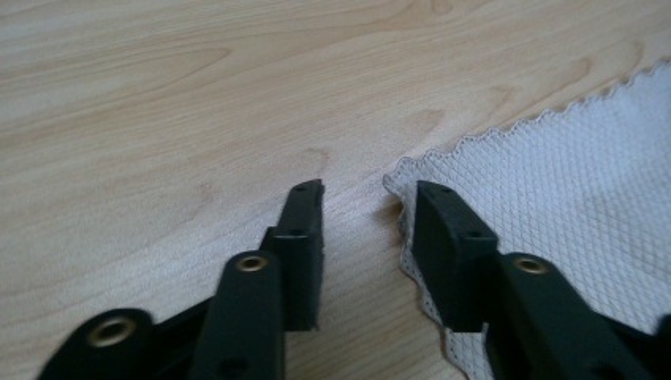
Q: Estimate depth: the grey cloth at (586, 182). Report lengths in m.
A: 0.129
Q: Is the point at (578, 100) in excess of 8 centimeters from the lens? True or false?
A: True
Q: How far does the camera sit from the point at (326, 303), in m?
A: 0.103
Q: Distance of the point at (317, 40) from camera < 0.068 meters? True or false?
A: False
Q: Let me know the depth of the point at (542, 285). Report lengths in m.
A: 0.060
